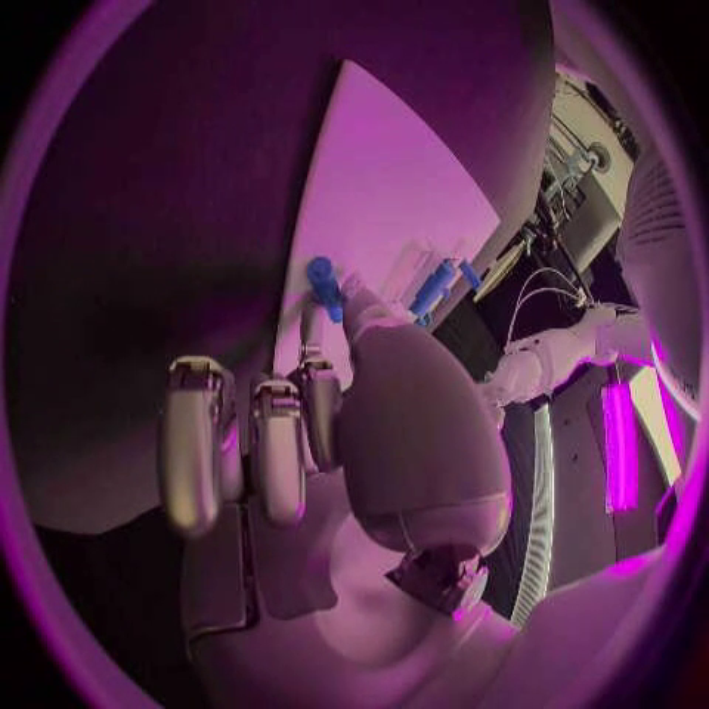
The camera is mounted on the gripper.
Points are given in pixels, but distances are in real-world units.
Pixel (305, 200) to pixel (473, 160), how far? No need to be exact. Tell me briefly.
Straight-line distance, pixel (305, 200) to pixel (473, 160): 6 inches.
Is the separation between the blue block located at (436, 285) and the camera under 10 inches?
yes
How far from the camera would you say pixel (468, 257) is? No need to be exact. Answer in a sentence.
Pixel (468, 257) lies at roughly 12 inches from the camera.
For pixel (336, 262) and pixel (309, 183), whose distance to the camera is larger? Answer in a sentence.
Of the two, pixel (336, 262) and pixel (309, 183), the farther is pixel (336, 262).
Camera-to-pixel (473, 160) range? No need to be exact. Answer in a sentence.
Pixel (473, 160) sits 5 inches from the camera.
Estimate the distance from the camera to pixel (305, 200). No need to be exact. Answer in a sentence.
The range from the camera to pixel (305, 200) is 3 inches.
From the camera, how far is pixel (399, 158)? No need to be exact. Answer in a sentence.
Pixel (399, 158) appears at a camera distance of 3 inches.
how far away is pixel (232, 312) from the blue block located at (436, 285)
No need to be exact. Answer in a sentence.
The distance from the blue block located at (436, 285) to pixel (232, 312) is 7 inches.
